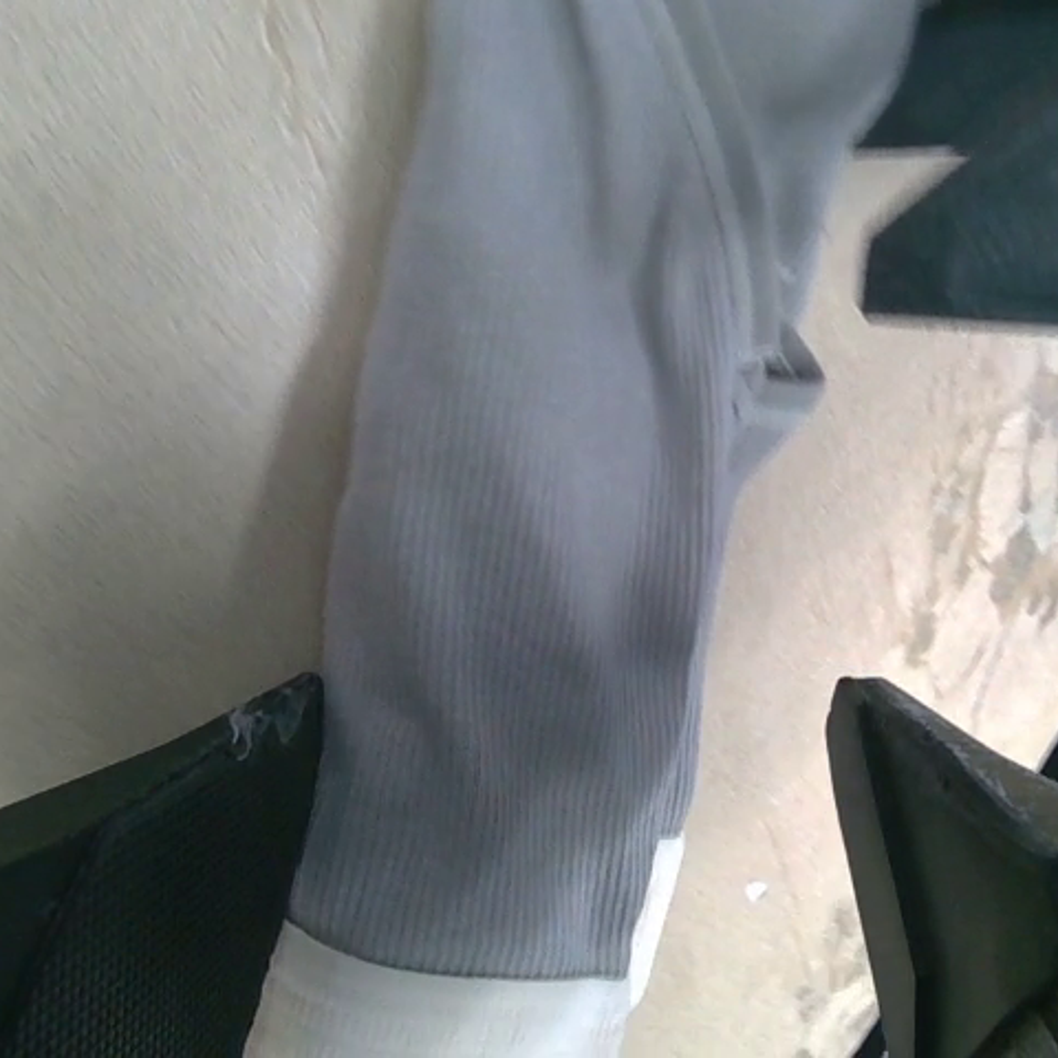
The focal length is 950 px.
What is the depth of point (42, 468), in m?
0.12
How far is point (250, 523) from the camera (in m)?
0.14
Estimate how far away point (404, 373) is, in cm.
13.9
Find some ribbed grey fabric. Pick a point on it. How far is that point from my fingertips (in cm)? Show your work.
Where the fingertips would meet: pixel (596, 698), depth ≈ 14.8 cm
Ribbed grey fabric: pixel (589, 375), depth ≈ 15.3 cm
Ahead = object depth - fingertip depth = 15.3 - 14.8 = 0.5 cm
Right of the fingertips ≈ -0.1 cm
Down from the fingertips ≈ -5.1 cm
Distance = √(ahead² + right² + down²) = √(0.5² + (-0.1)² + (-5.1)²) = 5.1 cm
